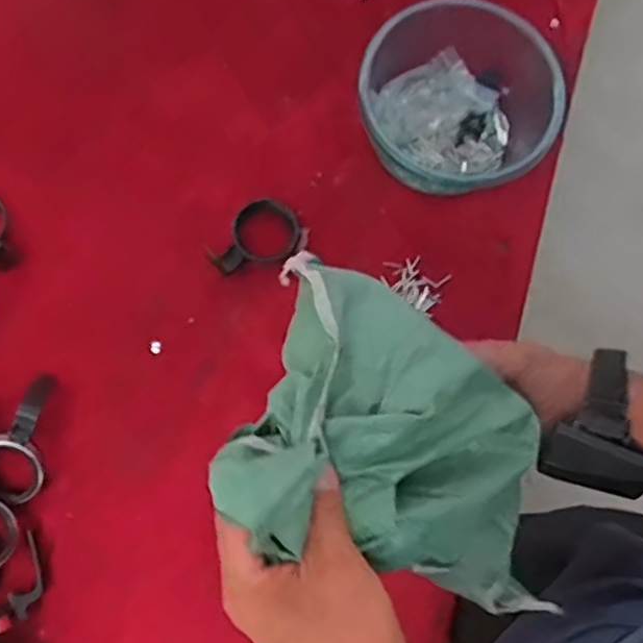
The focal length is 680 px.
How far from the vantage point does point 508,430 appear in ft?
1.399

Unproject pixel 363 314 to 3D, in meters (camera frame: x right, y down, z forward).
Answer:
(0.026, -0.004, 0.446)

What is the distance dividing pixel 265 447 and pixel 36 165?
19.85 inches

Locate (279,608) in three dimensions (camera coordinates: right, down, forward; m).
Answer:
(-0.021, 0.142, 0.331)

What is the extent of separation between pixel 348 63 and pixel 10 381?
0.514 meters

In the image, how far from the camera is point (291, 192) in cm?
78.5

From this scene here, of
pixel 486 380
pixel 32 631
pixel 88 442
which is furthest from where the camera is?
pixel 88 442

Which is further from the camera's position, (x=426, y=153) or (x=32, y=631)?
(x=426, y=153)

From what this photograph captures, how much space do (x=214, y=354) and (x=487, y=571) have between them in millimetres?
386

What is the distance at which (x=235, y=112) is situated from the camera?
2.605 feet

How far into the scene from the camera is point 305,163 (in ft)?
2.539

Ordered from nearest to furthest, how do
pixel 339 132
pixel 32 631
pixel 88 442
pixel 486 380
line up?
pixel 486 380 < pixel 32 631 < pixel 88 442 < pixel 339 132

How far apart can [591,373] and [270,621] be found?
291 millimetres

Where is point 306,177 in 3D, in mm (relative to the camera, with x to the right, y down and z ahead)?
(-18, -160, 779)

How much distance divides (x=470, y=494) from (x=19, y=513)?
0.463 m

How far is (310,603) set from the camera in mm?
331

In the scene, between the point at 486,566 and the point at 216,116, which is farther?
the point at 216,116

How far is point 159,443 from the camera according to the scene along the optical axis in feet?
2.348

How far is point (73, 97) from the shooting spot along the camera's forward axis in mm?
735

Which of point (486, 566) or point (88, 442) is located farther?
point (88, 442)

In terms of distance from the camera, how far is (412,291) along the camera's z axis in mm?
753

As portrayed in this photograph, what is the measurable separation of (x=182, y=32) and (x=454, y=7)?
0.302m

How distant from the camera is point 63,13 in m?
0.761
